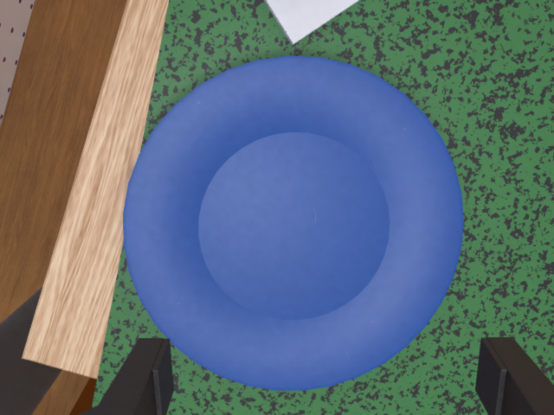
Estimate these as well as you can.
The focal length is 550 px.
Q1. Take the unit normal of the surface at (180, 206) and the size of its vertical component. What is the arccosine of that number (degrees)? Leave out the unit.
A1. 17

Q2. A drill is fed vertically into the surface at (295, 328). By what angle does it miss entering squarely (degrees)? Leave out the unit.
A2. 17

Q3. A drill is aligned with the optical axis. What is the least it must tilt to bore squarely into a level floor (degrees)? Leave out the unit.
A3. 10

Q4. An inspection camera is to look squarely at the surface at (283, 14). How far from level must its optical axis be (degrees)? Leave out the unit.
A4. 90

